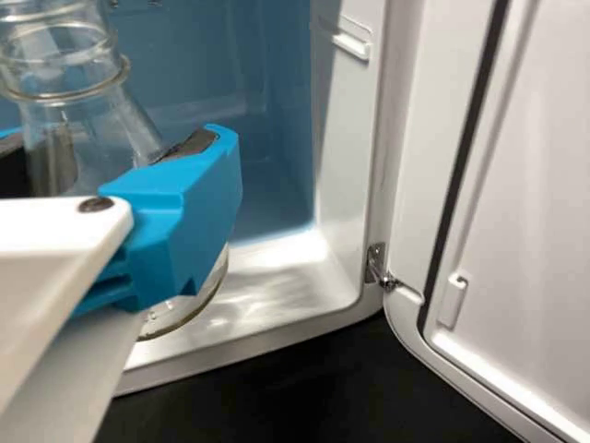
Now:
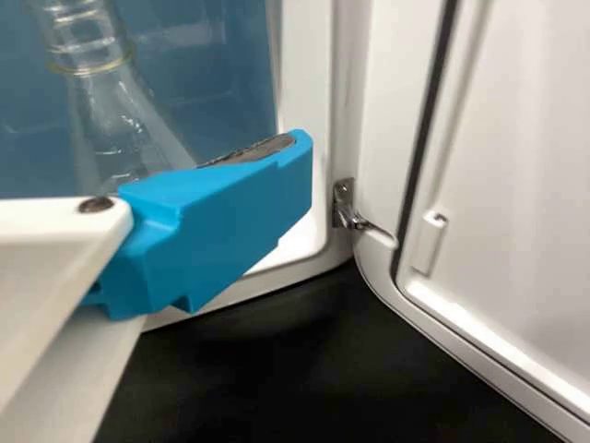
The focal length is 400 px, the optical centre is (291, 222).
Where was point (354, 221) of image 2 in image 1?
[385, 279]
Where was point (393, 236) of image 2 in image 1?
[420, 294]
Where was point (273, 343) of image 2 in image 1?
[311, 387]
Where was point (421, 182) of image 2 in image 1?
[446, 250]
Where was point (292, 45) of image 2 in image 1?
[336, 134]
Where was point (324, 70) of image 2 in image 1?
[365, 159]
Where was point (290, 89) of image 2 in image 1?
[330, 167]
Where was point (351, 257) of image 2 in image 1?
[381, 310]
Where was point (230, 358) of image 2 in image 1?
[273, 399]
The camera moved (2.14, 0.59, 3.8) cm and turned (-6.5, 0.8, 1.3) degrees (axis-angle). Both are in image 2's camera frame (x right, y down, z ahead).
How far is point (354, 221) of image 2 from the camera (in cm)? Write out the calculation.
In image 1: (385, 279)
Lens distortion: small
Without the rotation = (385, 279) rotated by (6.5, -0.8, -1.3) degrees = (379, 231)
Shift in x = 379 - 354 = 25 px
Pixels from centre = 379 - 291 = 88 px
Depth = (focal length · move right - pixels from centre · move ahead) / shift = (400 · 2.14 - 88 · 3.8) / 25 = (856 - 334.4) / 25 = 521.6 / 25 = 20.9 cm
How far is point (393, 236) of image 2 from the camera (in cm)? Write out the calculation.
In image 1: (420, 294)
Lens distortion: small
Without the rotation = (420, 294) rotated by (6.5, -0.8, -1.3) degrees = (413, 245)
Shift in x = 413 - 393 = 20 px
Pixels from centre = 413 - 291 = 122 px
Depth = (focal length · move right - pixels from centre · move ahead) / shift = (400 · 2.14 - 122 · 3.8) / 20 = (856 - 463.6) / 20 = 392.4 / 20 = 19.6 cm
